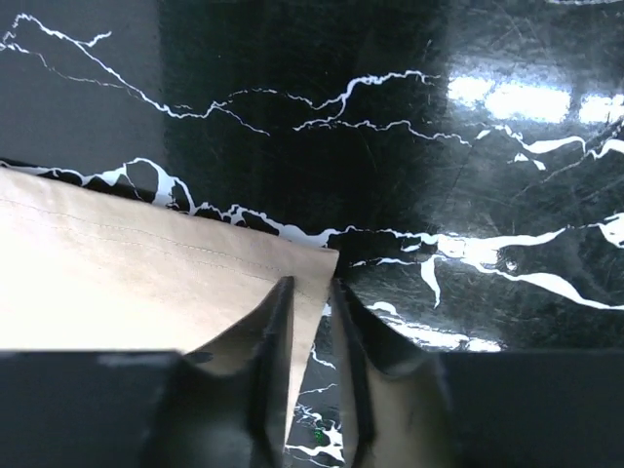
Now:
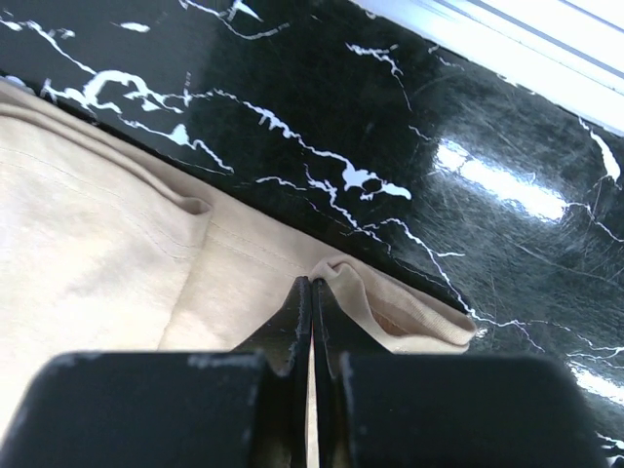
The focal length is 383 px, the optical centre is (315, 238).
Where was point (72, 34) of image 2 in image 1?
out of view
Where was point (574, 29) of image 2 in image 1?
out of view
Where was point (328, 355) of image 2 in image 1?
on the gripper
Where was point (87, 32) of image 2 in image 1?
out of view
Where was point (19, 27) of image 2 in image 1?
out of view
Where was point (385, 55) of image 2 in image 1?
out of view
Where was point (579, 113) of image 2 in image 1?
out of view
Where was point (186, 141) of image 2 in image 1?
out of view
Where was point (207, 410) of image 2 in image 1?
on the gripper
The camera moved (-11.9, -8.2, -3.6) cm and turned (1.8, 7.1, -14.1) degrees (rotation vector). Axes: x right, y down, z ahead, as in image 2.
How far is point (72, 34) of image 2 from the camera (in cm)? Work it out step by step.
Same point in image 1: out of view, so can't triangulate
Estimated depth ~ 13.9 cm
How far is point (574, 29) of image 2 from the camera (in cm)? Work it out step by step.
Same point in image 1: out of view, so can't triangulate
Estimated depth ~ 11.2 cm
